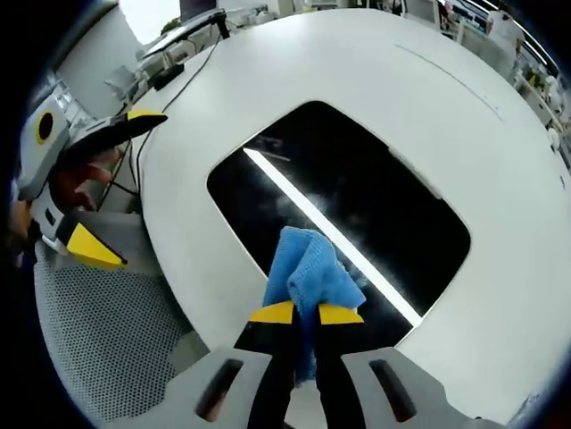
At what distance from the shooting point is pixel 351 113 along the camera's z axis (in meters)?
0.182

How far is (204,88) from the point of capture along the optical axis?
0.248m

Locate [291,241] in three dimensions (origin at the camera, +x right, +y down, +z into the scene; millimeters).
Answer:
(-3, 16, 126)

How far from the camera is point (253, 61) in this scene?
25.6 cm

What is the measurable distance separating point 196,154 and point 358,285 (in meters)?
0.219

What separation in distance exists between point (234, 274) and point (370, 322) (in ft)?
0.382

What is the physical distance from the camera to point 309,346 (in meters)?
0.091

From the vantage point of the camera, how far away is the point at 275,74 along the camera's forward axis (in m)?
0.226

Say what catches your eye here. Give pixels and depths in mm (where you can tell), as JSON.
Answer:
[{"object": "cloth", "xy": [312, 268], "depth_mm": 105}, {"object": "table", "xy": [201, 259], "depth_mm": 156}, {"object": "mirror", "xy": [376, 197]}]

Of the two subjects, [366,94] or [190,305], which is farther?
[366,94]

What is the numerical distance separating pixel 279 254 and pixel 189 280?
0.101 m

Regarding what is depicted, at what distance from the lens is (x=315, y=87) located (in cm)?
20.4

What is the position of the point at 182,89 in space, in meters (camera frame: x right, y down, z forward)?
(-0.235, -0.263, 0.268)

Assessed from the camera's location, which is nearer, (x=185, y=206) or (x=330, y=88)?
(x=185, y=206)

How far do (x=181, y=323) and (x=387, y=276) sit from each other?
0.196m

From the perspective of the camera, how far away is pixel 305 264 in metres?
0.108

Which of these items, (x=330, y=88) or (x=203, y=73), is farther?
(x=203, y=73)

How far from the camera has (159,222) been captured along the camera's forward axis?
177mm
